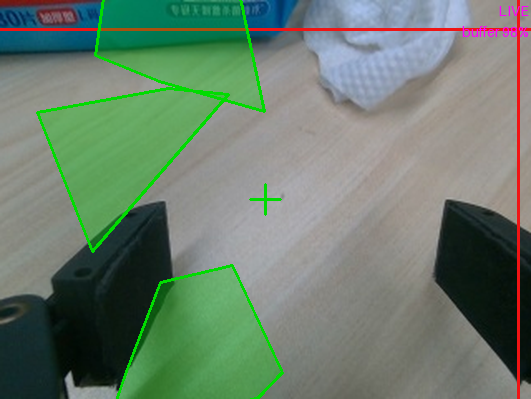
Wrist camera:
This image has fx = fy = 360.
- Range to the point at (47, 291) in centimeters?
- approximately 11cm
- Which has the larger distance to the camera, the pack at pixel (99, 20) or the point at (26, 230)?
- the pack at pixel (99, 20)
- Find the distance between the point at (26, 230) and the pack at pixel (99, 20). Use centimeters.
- approximately 9cm
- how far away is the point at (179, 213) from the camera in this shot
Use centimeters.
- approximately 12cm
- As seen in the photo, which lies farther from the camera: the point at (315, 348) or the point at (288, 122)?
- the point at (288, 122)
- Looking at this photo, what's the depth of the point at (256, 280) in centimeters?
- approximately 11cm
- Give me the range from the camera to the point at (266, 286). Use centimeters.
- approximately 11cm
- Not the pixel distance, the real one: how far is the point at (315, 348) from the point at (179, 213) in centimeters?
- approximately 6cm
